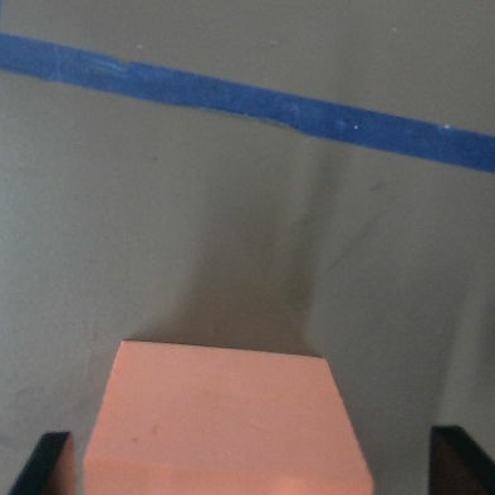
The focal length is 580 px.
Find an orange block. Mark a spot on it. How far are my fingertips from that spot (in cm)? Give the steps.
Where the fingertips would meet: pixel (248, 443), depth ≈ 16.0 cm
Orange block: pixel (215, 439), depth ≈ 12.7 cm
Forward = object depth - fingertip depth = 12.7 - 16.0 = -3.3 cm
Right of the fingertips ≈ -1.0 cm
Down from the fingertips ≈ -1.3 cm
Distance = sqrt(forward^2 + right^2 + down^2) = sqrt((-3.3)^2 + (-1.0)^2 + (-1.3)^2) = 3.7 cm
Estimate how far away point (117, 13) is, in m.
0.154
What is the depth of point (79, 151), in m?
0.163
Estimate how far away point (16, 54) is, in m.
0.157
